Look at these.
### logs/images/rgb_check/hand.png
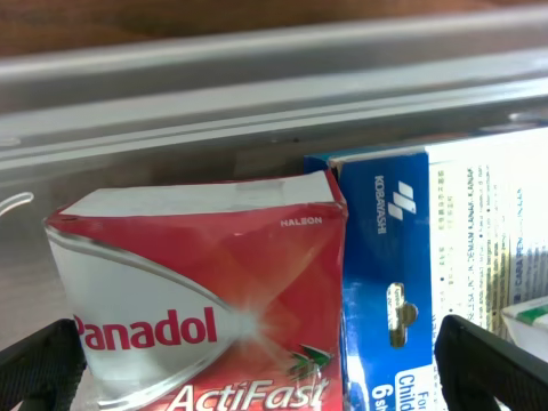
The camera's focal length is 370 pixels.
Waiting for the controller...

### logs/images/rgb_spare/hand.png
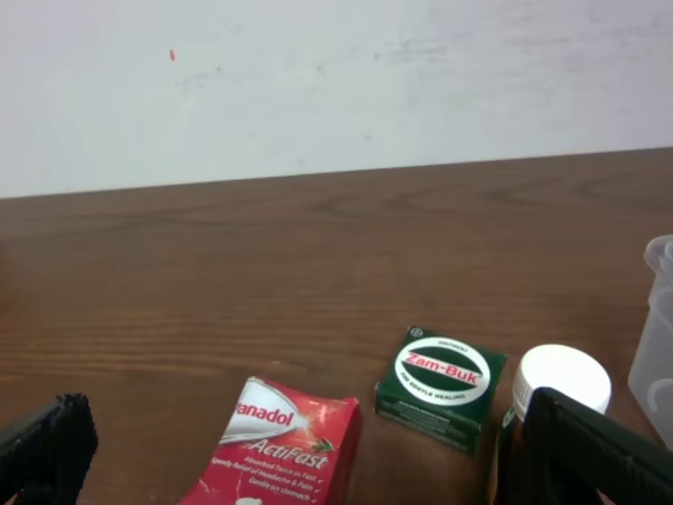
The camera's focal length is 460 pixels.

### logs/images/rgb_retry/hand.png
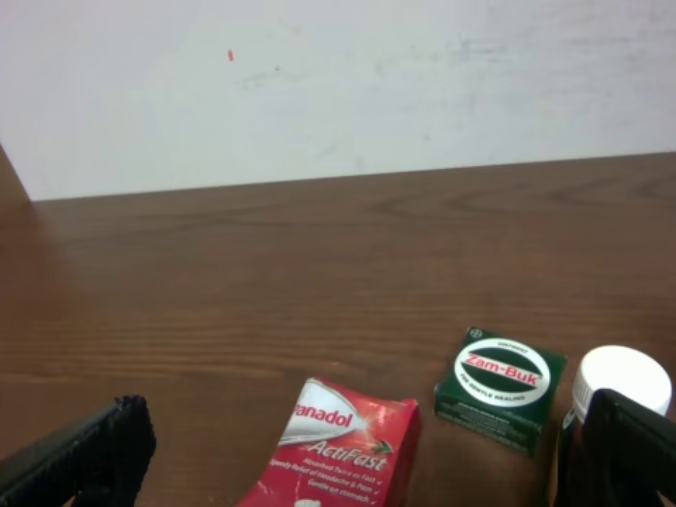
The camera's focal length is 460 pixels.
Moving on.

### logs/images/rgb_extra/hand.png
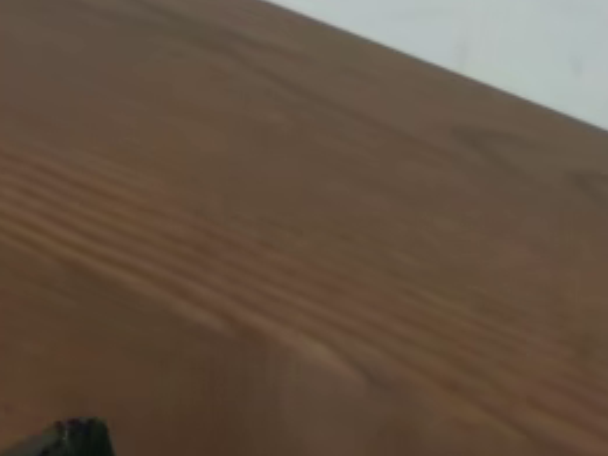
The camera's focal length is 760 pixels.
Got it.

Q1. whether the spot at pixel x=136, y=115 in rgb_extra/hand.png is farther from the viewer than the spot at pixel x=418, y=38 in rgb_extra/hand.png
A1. No.

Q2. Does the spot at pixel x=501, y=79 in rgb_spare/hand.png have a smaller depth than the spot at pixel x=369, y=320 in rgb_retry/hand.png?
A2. No.

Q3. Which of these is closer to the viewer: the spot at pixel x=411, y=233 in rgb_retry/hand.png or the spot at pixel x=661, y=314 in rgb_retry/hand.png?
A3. The spot at pixel x=661, y=314 in rgb_retry/hand.png.

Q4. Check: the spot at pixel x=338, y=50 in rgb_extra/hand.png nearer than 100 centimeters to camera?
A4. Yes.

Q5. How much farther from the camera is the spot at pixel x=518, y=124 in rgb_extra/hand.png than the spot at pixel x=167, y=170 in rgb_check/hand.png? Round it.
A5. 44 centimeters.

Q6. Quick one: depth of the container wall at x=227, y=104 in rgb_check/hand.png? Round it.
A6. 12 centimeters.

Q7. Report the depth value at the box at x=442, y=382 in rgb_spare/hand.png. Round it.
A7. 28 centimeters.

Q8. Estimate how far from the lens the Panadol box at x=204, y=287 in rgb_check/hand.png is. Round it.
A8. 7 centimeters.

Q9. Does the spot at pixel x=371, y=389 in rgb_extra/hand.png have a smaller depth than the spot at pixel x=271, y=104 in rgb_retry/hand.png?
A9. Yes.

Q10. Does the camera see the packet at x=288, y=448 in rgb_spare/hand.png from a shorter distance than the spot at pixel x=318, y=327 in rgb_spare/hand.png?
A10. Yes.

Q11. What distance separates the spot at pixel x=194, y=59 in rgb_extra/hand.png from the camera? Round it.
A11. 53 centimeters.

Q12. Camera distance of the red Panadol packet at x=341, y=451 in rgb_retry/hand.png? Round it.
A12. 23 centimeters.

